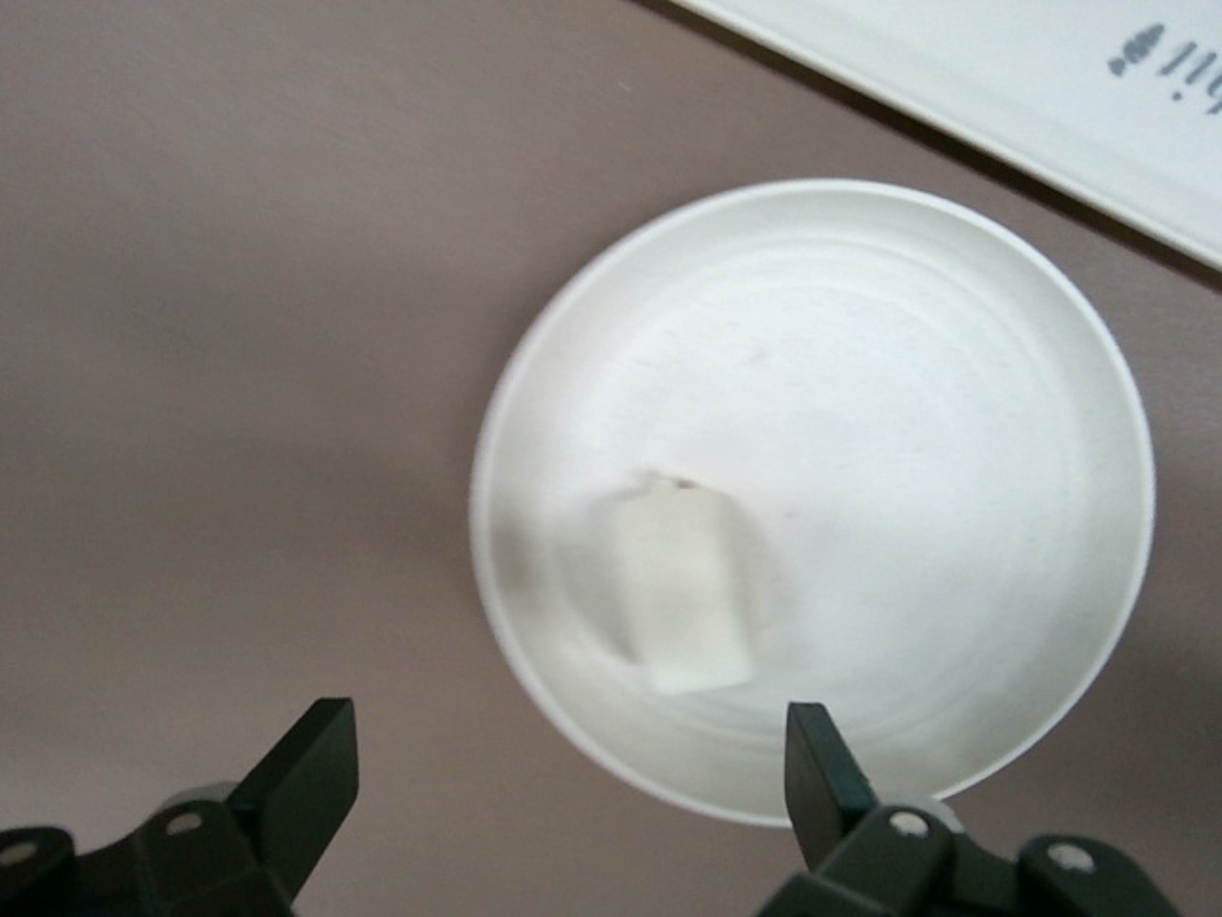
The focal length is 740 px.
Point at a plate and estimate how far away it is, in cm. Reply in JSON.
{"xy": [919, 480], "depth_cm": 23.7}
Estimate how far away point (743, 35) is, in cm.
21.6
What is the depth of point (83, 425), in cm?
25.7
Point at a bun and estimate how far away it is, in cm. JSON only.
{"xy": [678, 595], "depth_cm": 24.2}
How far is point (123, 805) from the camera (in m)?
0.287
